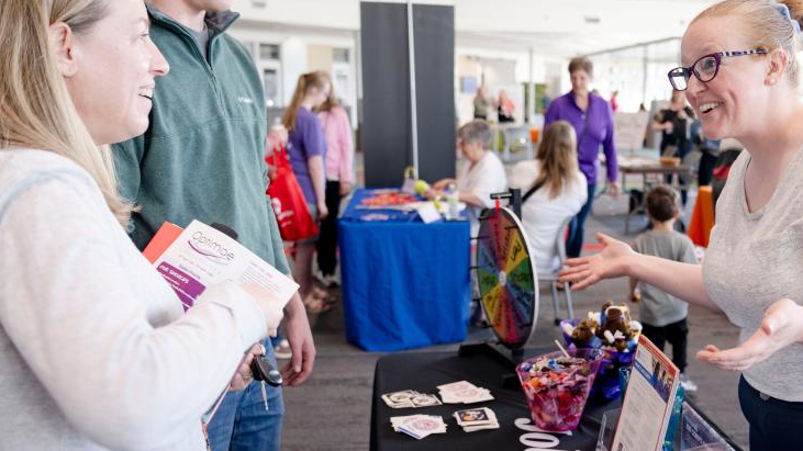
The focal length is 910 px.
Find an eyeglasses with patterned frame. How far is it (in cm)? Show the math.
Position in the image: (705, 67)
Opposite edges: (669, 80), (769, 49)
Size in the image = sqrt((769 - 669)**2 + (80 - 49)**2) = 105 px
Real size ~ 16.4 cm
Depth = focal length * real size / size in the image = 910 * 16.4 / 105 = 142.1 cm
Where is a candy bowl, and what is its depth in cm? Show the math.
Position in the image: (558, 387)
Opposite edges: (536, 426), (583, 349)
Size in the image = sqrt((583 - 536)**2 + (426 - 349)**2) = 90 px
Real size ~ 16.2 cm
Depth = focal length * real size / size in the image = 910 * 16.2 / 90 = 163.8 cm
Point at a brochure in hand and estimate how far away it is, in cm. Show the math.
Position in the image: (210, 267)
Opposite edges: (154, 236), (283, 303)
Size in the image = sqrt((283 - 154)**2 + (303 - 236)**2) = 145 px
Real size ~ 19.8 cm
Depth = focal length * real size / size in the image = 910 * 19.8 / 145 = 124.3 cm
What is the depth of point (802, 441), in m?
1.443
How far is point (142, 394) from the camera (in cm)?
89.7
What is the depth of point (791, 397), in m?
1.436
